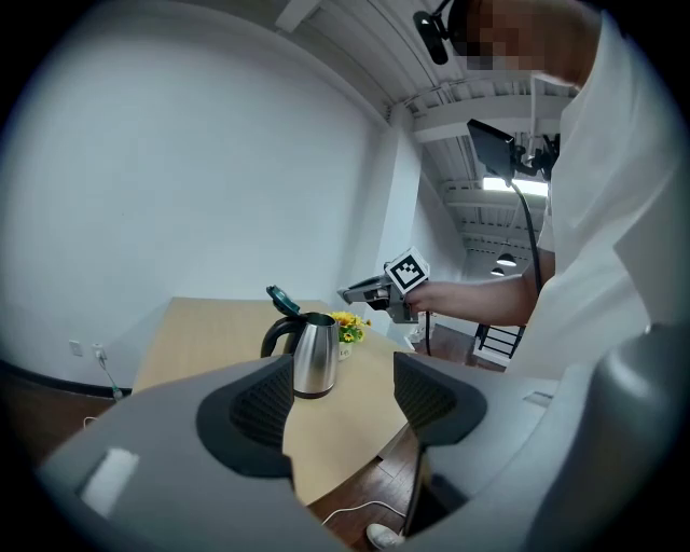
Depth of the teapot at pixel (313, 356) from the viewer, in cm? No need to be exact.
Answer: 36 cm
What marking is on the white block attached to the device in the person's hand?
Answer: It has a black-and-white square fiducial marker pattern on it.
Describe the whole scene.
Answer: A gripper's two dark jaws reach toward a light wooden table holding a metal kettle and a small pot of yellow flowers. On the right, a person in a white shirt holds another gripper-like device over the table. The room has plain white walls, a dark wood-look floor and a white ceiling with exposed beams.
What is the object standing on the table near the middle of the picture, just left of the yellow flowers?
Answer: It is a stainless steel electric kettle with a black handle and its lid open.
